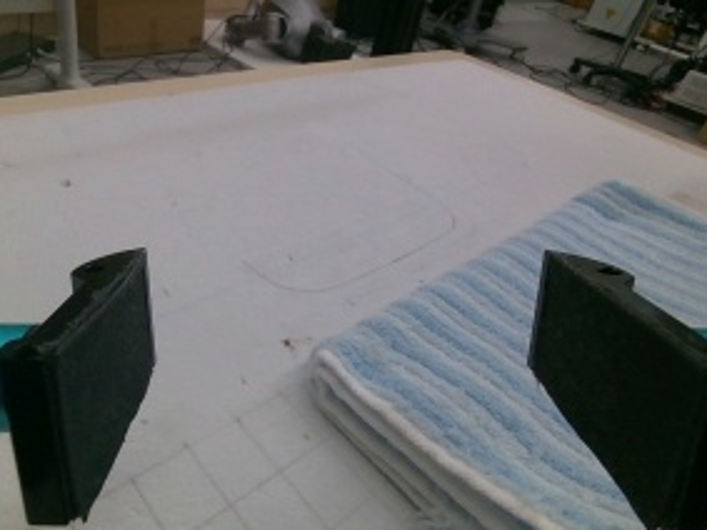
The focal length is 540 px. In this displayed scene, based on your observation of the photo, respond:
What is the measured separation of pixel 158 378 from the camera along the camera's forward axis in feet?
0.623

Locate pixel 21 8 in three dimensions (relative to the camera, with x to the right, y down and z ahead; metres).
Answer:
(-1.042, -0.806, 1.573)

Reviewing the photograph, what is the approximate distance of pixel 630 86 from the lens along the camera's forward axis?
3337 millimetres

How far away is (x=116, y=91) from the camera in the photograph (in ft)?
1.252

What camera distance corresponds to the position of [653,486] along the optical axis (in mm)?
77

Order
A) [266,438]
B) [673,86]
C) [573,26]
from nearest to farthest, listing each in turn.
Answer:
[266,438], [673,86], [573,26]

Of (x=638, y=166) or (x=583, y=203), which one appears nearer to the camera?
(x=583, y=203)

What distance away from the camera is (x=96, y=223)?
0.824 feet

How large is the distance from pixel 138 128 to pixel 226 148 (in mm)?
59

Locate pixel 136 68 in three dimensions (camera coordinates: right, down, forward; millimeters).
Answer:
(-877, -793, 2088)

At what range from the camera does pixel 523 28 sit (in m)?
4.138

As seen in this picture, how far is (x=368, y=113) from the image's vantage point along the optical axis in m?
0.449

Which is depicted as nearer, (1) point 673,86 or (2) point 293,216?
(2) point 293,216

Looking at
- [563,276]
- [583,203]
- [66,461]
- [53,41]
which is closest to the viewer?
[66,461]

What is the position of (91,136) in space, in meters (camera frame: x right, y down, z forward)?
(-0.162, -0.080, 0.318)

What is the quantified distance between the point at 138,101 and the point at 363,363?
279 millimetres

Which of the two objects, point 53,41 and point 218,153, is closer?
point 218,153

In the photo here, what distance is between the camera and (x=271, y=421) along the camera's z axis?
0.188 metres

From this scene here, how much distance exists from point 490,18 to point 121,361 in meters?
4.180

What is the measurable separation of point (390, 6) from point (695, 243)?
1.283 m

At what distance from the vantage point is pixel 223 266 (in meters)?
0.249

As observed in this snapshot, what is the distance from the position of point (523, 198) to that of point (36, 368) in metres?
0.361

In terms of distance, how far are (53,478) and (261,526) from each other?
0.353 feet
